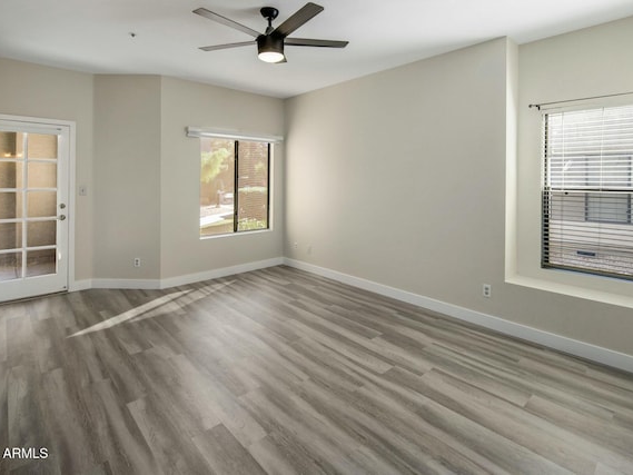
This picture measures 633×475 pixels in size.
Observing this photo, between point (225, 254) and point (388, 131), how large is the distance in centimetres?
290

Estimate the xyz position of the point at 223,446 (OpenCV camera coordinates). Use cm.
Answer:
(-49, 111, 196)

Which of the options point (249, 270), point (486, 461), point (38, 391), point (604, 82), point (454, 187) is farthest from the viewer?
point (249, 270)

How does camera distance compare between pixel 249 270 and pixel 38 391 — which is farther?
pixel 249 270

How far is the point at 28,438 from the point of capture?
2024 millimetres

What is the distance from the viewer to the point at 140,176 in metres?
4.75

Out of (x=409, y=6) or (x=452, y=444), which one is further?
(x=409, y=6)

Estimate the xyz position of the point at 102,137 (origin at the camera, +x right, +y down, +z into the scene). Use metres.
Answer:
(-2.68, -1.26, 4.66)

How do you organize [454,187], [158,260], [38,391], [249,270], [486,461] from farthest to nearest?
[249,270]
[158,260]
[454,187]
[38,391]
[486,461]

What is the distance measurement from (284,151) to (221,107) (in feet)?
4.00

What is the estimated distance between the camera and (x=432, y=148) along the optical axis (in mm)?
3899

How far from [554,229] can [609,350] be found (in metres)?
1.11

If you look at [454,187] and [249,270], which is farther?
[249,270]

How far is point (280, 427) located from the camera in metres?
2.11

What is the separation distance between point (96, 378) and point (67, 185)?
2.88 metres

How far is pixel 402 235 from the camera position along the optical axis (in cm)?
429

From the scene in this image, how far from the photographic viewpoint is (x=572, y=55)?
3.12 meters

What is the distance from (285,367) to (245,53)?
10.2 feet

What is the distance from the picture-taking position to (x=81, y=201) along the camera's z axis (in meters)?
4.63

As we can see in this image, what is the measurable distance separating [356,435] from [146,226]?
389 centimetres

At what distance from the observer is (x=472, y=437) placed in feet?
6.63

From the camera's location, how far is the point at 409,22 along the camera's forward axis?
3.04 meters

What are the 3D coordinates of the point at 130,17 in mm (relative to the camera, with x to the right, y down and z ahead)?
(-1510, -1793, 3019)
